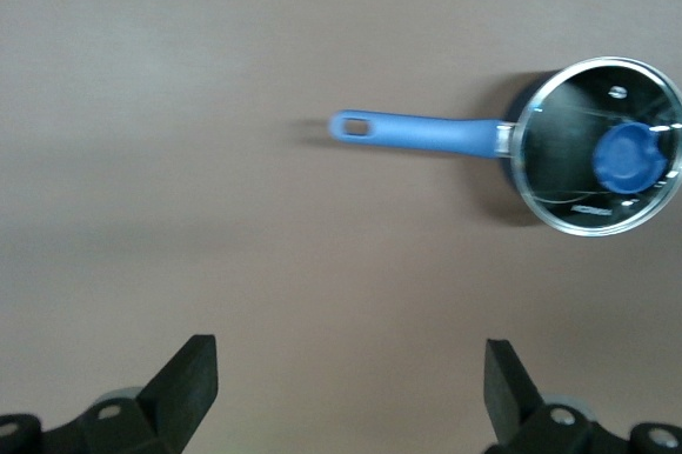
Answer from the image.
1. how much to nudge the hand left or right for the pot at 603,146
Right by 20.1 centimeters.
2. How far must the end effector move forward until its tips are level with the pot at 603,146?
Approximately 23.2 centimeters.
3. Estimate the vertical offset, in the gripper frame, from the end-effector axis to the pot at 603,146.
Up by 8.1 centimeters.
